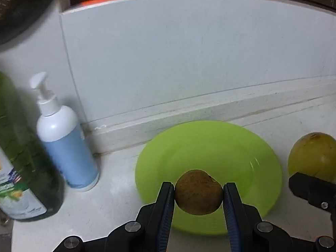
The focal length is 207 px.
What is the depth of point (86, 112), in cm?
30.8
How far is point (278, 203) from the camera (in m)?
0.276
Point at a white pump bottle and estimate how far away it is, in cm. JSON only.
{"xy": [65, 136], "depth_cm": 21.8}
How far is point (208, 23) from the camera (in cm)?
30.3
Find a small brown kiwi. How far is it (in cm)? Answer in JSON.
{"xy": [198, 192], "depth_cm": 11.1}
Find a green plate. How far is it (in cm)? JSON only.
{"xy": [234, 152], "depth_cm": 34.9}
